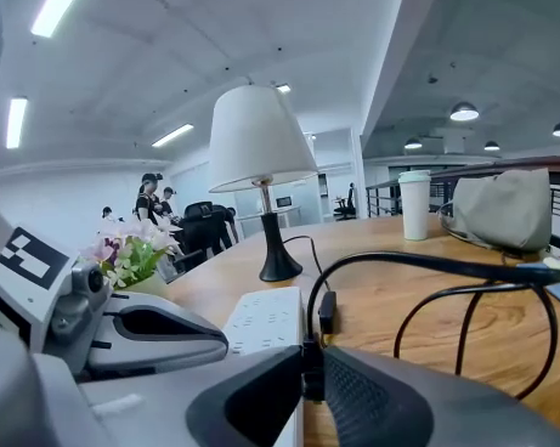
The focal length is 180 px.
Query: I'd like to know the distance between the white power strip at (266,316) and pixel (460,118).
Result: 416.4 cm.
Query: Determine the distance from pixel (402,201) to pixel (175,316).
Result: 55.6 cm.
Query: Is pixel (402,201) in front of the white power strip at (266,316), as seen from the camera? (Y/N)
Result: N.
